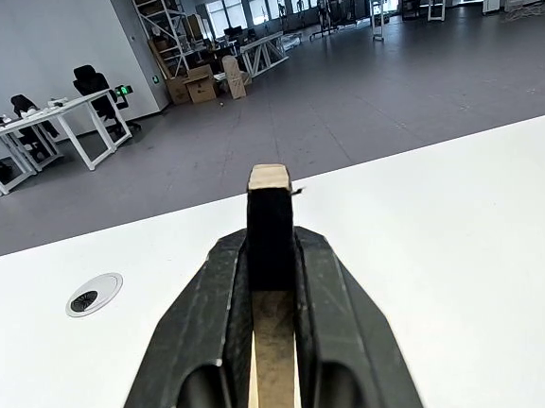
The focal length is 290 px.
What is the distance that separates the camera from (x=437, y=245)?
0.24 m

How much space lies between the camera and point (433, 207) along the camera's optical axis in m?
0.28

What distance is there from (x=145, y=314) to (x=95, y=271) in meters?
0.12

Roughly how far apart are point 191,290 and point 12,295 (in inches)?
16.06

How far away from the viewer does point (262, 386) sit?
3.59 inches

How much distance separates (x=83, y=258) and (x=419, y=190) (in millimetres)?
408

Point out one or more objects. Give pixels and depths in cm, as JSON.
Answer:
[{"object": "short crossbar", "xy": [270, 195], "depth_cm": 7.6}]

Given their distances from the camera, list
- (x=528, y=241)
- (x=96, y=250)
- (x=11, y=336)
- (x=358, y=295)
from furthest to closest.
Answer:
1. (x=96, y=250)
2. (x=11, y=336)
3. (x=528, y=241)
4. (x=358, y=295)

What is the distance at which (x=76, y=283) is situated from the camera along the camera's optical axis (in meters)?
0.32

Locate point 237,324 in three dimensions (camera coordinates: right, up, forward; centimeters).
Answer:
(-0.8, -2.7, 6.2)

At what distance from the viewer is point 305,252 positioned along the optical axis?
0.08 metres

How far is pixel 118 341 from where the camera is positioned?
0.24 metres

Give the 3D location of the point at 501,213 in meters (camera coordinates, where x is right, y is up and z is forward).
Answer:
(0.201, -0.009, 0.251)

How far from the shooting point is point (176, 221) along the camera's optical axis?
37.9 centimetres

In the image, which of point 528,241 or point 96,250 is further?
point 96,250

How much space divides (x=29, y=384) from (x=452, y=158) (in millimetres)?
469

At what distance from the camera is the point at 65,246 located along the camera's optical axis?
398 mm

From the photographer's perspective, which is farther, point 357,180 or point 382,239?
point 357,180
